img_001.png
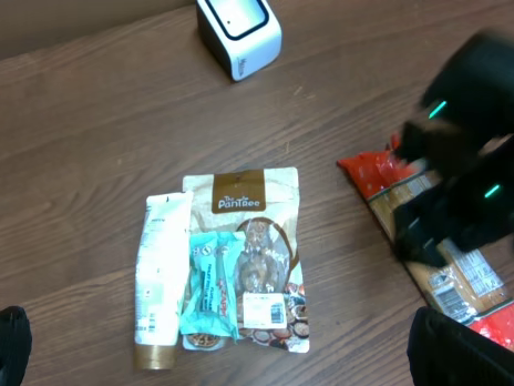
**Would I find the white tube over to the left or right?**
left

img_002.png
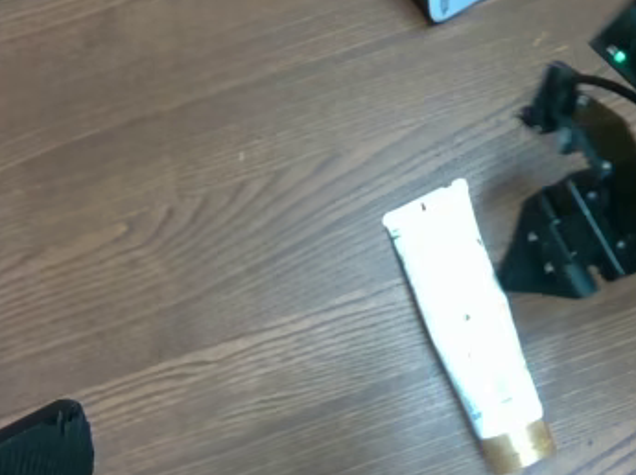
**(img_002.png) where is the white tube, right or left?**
right

